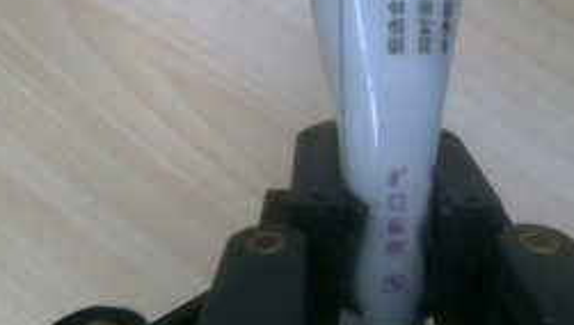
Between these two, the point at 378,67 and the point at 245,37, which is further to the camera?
the point at 245,37

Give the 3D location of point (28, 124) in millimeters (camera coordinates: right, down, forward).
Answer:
(-97, -15, 194)

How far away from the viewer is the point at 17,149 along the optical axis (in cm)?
19.3

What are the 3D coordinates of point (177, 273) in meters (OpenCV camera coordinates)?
(-0.038, 0.039, 0.183)

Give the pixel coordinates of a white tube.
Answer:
[387, 26]

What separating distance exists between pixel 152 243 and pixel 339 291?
119 millimetres

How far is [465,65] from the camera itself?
0.579 ft

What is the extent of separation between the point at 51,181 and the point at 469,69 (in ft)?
0.524

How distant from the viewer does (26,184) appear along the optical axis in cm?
19.2

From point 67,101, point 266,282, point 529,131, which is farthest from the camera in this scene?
point 67,101

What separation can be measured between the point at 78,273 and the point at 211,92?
0.080 metres

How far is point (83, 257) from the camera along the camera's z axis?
18.8 centimetres

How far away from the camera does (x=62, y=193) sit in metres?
0.190

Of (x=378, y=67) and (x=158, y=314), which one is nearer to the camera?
(x=378, y=67)

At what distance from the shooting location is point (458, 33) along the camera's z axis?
0.178m

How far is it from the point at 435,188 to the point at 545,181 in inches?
4.43

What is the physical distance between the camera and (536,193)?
0.559 ft

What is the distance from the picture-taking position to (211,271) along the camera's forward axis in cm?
18.2
